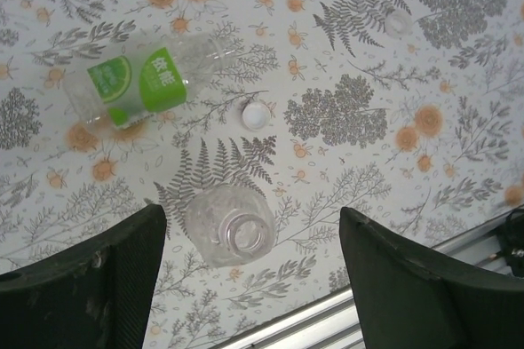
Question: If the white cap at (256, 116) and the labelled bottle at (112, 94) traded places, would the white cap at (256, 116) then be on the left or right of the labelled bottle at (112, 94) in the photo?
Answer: Left.

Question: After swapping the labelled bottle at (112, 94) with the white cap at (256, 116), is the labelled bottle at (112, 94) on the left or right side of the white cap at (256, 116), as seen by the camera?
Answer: Right.

